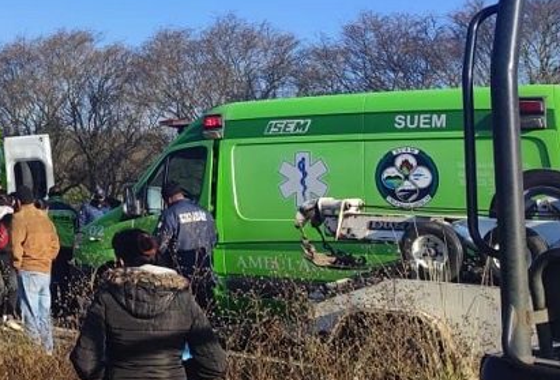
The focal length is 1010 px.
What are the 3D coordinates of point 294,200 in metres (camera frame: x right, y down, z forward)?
(0.14, 0.10, 9.35)

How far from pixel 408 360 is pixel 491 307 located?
3.40 ft

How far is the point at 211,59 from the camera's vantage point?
115 feet

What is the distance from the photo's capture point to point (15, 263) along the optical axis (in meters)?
9.29

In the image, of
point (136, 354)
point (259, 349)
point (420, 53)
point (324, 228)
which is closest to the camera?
point (136, 354)

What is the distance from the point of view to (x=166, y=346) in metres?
4.19

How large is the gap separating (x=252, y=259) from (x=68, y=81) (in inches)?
1168

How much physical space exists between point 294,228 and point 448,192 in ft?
4.93

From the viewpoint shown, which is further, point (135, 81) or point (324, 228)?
point (135, 81)

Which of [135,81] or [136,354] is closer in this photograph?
[136,354]

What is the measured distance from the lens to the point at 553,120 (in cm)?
802

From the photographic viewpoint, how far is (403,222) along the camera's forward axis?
7261mm

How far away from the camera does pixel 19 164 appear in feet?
56.9

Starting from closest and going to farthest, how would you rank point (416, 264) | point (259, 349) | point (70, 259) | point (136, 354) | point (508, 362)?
1. point (508, 362)
2. point (136, 354)
3. point (259, 349)
4. point (416, 264)
5. point (70, 259)

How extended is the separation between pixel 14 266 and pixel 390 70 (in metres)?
25.1

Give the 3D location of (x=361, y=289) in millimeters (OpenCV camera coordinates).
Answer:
(487, 593, 6024)

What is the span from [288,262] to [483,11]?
6.43 m

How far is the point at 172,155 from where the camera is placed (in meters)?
10.3

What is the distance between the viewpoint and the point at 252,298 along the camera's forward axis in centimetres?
525

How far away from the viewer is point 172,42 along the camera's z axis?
3563cm

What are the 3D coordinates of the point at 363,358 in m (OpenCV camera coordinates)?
(0.39, 0.79, 4.71)

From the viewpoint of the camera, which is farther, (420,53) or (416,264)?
(420,53)

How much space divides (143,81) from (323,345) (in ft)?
104
